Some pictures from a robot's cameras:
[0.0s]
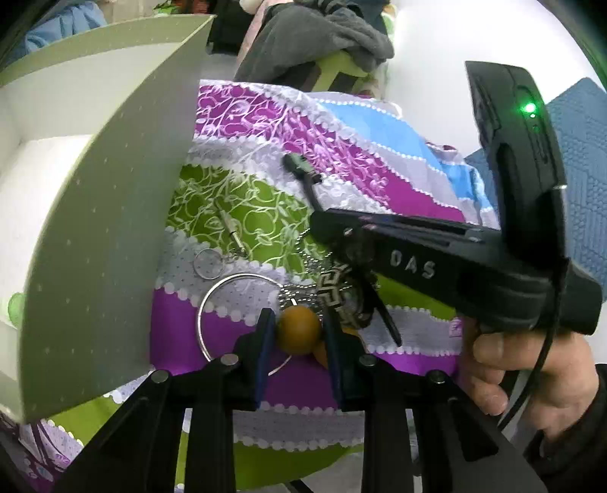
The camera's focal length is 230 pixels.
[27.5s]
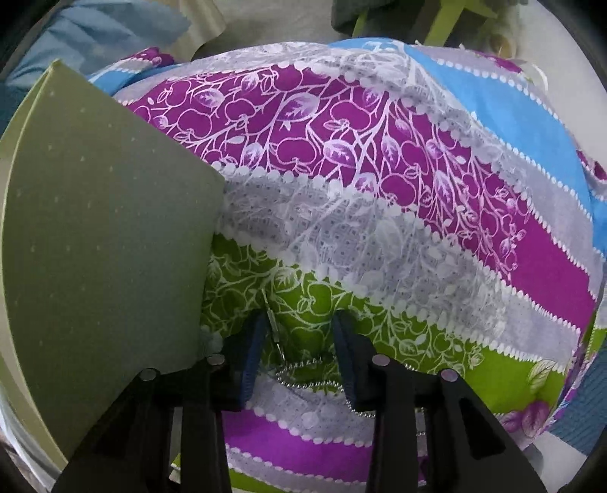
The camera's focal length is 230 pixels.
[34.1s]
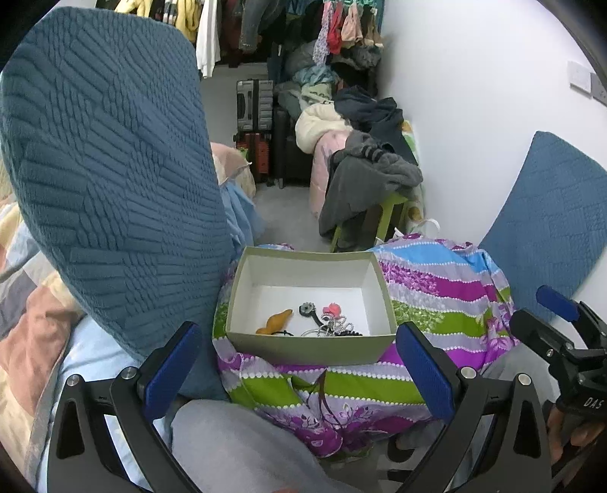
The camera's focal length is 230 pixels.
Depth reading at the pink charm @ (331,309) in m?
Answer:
0.446 m
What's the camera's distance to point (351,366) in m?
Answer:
0.363 m
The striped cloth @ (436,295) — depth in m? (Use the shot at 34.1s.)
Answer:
0.496 m
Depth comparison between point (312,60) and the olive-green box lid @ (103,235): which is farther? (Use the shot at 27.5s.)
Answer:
point (312,60)
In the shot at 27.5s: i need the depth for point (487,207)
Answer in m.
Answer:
0.116 m
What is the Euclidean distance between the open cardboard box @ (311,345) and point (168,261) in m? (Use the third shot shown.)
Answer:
0.215 m
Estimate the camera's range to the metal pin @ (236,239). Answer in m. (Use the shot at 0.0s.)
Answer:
0.151 m
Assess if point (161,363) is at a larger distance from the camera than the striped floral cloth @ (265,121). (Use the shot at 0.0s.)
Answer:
no
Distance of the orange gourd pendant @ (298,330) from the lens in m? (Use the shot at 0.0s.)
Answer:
0.111 m
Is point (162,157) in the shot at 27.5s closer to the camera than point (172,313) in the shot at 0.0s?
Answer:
yes
